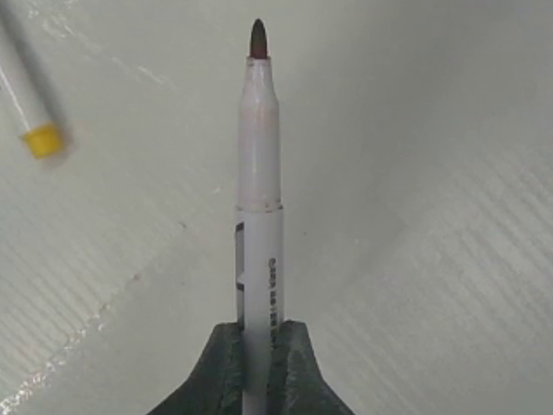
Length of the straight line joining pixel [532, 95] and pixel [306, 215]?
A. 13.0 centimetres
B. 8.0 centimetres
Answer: B
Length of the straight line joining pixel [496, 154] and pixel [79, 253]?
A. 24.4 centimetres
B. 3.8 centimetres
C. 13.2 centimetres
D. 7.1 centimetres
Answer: C
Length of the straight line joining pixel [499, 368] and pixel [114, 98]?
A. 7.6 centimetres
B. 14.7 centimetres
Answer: B
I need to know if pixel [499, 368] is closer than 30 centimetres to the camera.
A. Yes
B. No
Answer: A
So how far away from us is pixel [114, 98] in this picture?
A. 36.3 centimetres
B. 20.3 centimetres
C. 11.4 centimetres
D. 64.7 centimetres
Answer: B
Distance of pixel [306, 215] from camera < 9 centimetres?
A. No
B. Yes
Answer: A
